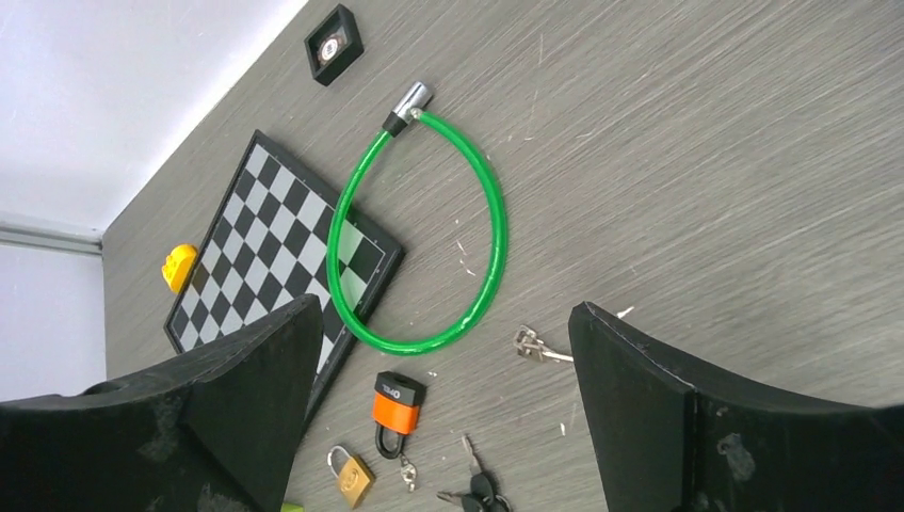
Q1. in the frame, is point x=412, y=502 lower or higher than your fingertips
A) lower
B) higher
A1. A

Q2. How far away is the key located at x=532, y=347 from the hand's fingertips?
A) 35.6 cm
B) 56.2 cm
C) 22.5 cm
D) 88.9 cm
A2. C

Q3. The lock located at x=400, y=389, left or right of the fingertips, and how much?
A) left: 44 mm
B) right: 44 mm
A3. A

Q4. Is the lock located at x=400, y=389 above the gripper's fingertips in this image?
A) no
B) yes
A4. A

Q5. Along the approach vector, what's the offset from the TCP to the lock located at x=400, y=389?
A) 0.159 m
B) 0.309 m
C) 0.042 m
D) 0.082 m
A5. D

